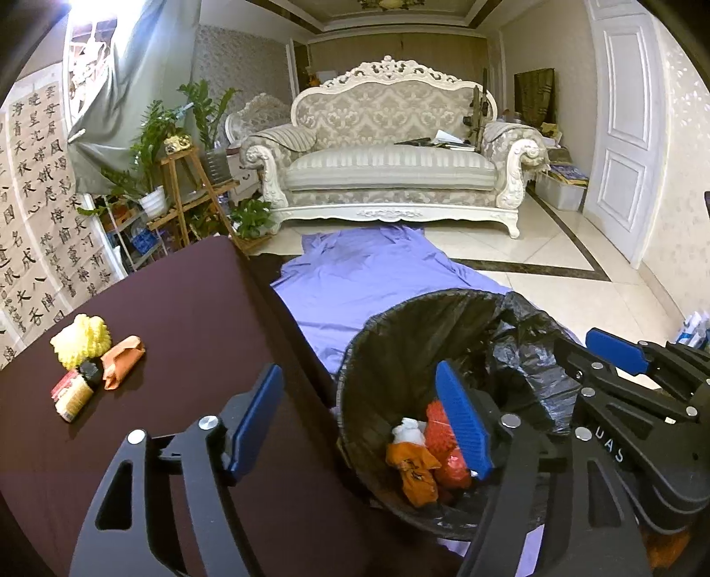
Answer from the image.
Please tell me the depth of point (415, 451) as seen from the camera. [meters] Number only.
Answer:
0.27
how far between point (415, 451) and point (191, 243)
[meters] Number only.
Answer:
1.46
How far away from the viewer does point (191, 243) sit in meters? Number only.
Answer:
1.26
How far away from the viewer does point (546, 258) sit in meters? Number only.
Answer:
1.30
